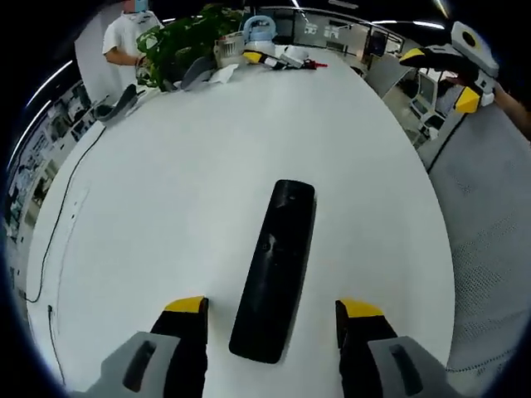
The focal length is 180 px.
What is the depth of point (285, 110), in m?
0.249
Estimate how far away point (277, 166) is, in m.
0.186
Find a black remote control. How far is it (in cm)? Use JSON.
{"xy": [274, 283], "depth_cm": 11.6}
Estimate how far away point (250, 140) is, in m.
0.209
